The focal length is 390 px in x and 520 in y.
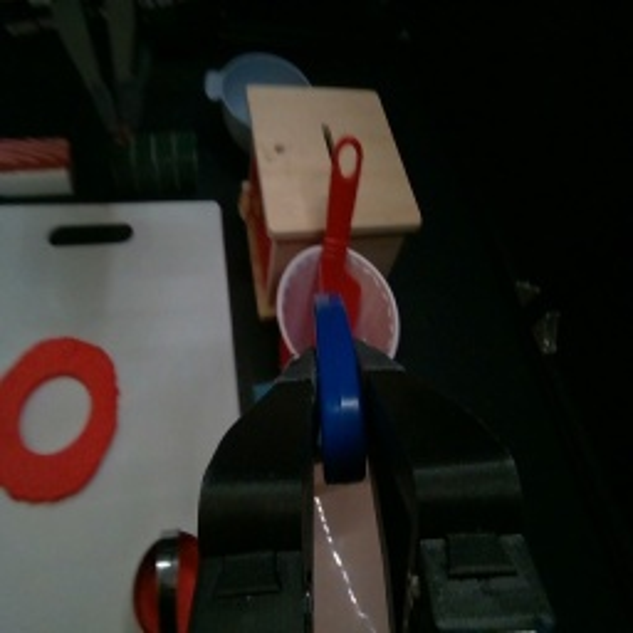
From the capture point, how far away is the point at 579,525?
384mm

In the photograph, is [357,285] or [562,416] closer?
[357,285]

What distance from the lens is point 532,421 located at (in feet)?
1.407

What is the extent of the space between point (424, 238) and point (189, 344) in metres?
0.320

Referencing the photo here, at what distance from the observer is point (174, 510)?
1.052 ft

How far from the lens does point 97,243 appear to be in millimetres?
417

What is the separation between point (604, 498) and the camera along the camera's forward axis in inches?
15.02

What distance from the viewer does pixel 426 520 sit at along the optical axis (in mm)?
72

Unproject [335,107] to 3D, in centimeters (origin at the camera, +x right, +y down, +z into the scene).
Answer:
(2.0, -16.9, 41.7)

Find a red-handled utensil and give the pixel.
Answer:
(337, 211)

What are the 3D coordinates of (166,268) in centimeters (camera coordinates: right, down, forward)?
(-16.2, -4.0, 42.2)

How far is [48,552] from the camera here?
11.44 inches

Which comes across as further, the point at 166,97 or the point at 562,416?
the point at 166,97

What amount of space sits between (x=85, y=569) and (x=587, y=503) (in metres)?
0.463

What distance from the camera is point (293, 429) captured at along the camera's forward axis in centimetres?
8.8

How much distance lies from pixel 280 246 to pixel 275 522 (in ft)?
0.952

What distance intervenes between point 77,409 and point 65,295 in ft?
0.319

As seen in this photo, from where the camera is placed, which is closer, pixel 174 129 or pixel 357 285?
pixel 357 285
